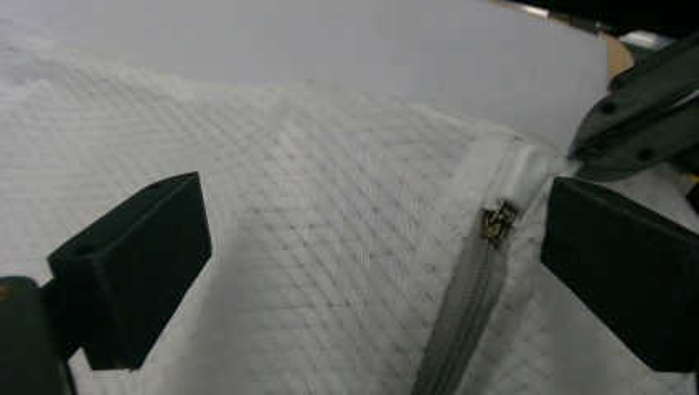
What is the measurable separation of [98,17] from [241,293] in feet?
0.611

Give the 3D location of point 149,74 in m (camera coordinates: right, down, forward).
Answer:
(-0.104, -0.064, 0.185)

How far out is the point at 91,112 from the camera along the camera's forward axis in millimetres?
172

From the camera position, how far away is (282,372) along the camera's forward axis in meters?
0.119

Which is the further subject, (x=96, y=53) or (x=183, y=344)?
(x=96, y=53)

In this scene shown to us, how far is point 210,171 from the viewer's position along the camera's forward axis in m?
0.162

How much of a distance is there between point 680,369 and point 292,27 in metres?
0.221

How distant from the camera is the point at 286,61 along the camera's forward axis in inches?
7.87

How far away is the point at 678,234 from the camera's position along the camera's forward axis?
0.197 feet

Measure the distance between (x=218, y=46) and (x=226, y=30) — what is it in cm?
1.4

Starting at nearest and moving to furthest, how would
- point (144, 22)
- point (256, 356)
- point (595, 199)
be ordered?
point (595, 199) → point (256, 356) → point (144, 22)

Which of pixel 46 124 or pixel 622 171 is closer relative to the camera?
pixel 622 171

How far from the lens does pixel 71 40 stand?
0.629 ft

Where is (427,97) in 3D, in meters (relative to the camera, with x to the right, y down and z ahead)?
(0.043, -0.055, 0.196)

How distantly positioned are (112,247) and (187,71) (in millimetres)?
156

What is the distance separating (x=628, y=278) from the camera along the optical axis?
69 millimetres

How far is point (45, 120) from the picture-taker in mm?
166
